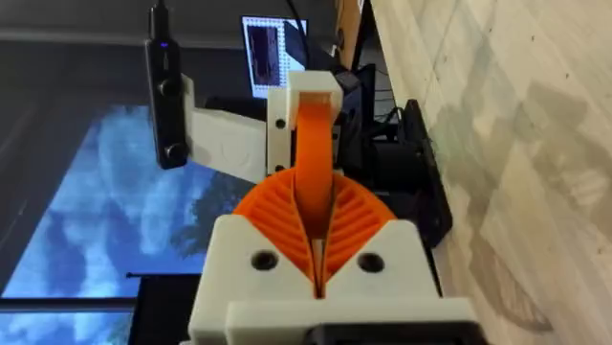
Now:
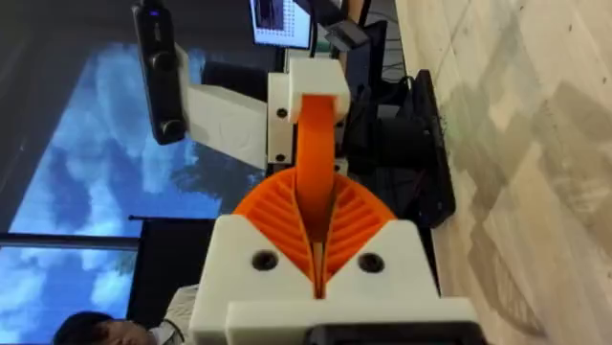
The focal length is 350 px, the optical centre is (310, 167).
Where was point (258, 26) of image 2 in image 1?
[256, 83]
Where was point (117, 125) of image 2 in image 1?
[118, 181]
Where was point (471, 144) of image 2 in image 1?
[461, 157]
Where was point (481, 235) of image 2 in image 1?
[479, 243]
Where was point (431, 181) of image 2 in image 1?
[427, 200]
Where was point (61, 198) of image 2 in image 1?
[58, 258]
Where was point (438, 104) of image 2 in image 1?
[427, 128]
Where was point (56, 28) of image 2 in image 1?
[65, 93]
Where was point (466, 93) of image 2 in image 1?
[451, 113]
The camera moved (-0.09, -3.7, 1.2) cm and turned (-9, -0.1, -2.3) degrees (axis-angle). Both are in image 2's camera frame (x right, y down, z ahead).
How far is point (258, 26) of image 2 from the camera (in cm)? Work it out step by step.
Match in image 1: (256, 83)
Lens distortion: small
Without the rotation = (256, 83) rotated by (9, 0.1, 2.3) degrees = (259, 20)
Parallax in y = 20 - 26 = -6 px, too small to triangulate
Depth: about 195.4 cm
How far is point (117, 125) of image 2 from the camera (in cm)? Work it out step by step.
Match in image 1: (118, 181)
Lens distortion: small
Without the rotation = (118, 181) rotated by (9, 0.1, 2.3) degrees = (118, 118)
Parallax in y = 118 - 125 = -7 px, too small to triangulate
Depth: about 204.2 cm
